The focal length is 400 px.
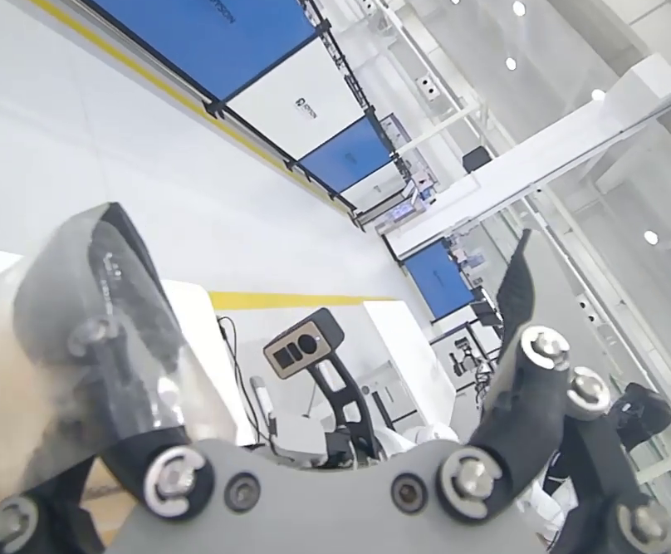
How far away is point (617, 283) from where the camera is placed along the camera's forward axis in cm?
861.0

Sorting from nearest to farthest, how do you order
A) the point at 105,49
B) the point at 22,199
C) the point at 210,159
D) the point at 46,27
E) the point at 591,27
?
the point at 22,199, the point at 46,27, the point at 105,49, the point at 210,159, the point at 591,27

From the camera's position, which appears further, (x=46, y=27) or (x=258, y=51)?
(x=258, y=51)

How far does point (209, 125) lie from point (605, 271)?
8.936 metres

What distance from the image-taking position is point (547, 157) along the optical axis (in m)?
6.755

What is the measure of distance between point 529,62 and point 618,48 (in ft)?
6.371

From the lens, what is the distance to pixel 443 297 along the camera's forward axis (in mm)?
7740

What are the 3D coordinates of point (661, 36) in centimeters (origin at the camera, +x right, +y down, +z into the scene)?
(509.1, -366.3, 547.4)

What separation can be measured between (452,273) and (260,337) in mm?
6129

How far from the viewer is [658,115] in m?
5.835

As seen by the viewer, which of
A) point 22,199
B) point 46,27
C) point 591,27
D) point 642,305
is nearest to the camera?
point 22,199

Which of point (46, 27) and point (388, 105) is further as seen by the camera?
point (388, 105)

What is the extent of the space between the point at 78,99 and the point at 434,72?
26.501 feet

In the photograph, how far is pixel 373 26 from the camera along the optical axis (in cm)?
797.2

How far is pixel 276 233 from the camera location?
3.094 meters

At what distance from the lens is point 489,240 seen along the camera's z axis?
869.4 cm

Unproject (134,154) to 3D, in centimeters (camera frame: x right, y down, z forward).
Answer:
(-98.0, -58.7, 183.2)

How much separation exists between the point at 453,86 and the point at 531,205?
3195 millimetres

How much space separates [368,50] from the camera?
8.025m

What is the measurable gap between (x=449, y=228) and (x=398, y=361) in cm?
624.6

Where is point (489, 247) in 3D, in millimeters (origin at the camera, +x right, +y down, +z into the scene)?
(3355, -646, 8695)

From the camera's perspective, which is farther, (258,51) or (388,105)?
(388,105)

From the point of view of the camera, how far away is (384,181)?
5.928m
